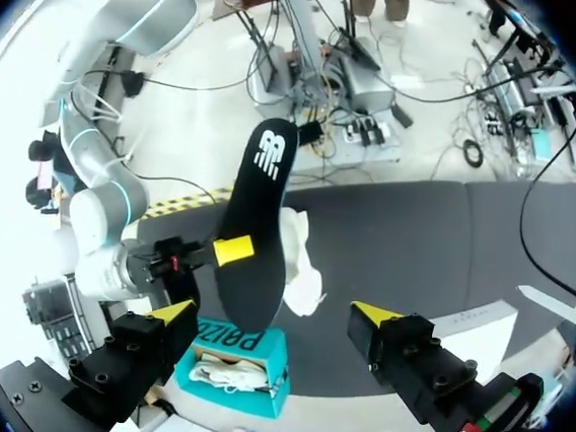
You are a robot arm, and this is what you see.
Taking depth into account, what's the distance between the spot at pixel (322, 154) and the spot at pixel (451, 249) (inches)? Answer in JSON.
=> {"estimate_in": 35.1}
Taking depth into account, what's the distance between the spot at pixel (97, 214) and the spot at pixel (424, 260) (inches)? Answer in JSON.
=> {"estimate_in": 28.7}
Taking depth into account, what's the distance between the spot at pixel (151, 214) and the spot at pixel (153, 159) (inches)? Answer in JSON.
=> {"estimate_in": 20.7}
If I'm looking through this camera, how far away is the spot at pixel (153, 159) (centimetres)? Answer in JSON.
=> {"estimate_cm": 169.4}
